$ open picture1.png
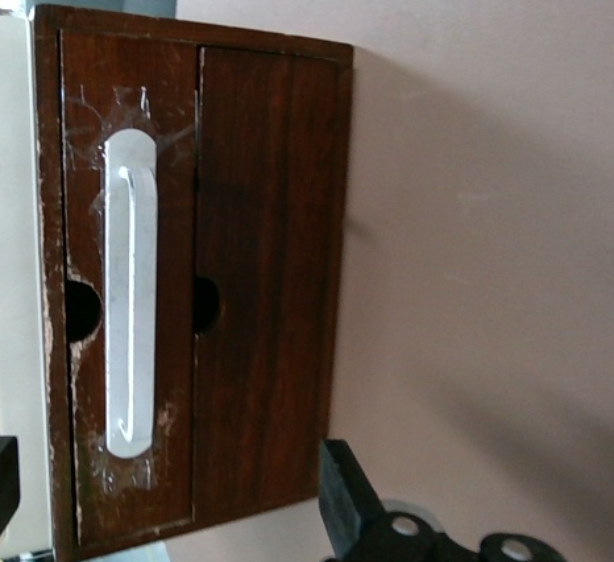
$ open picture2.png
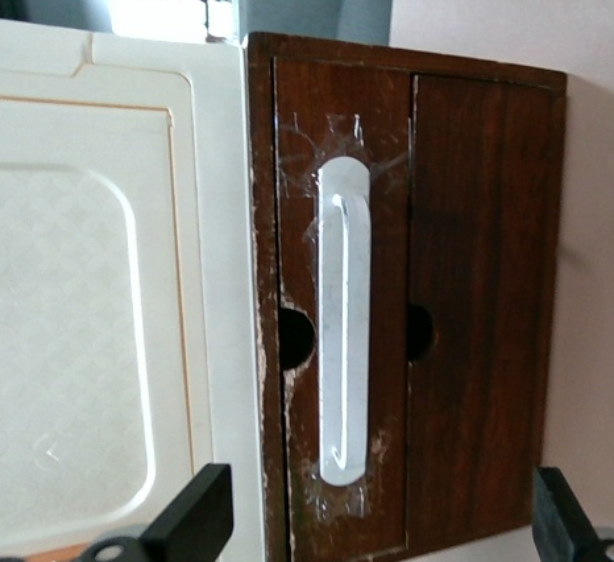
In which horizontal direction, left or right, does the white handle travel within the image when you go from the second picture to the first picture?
left

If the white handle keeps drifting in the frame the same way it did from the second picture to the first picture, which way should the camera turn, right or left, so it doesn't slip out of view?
left

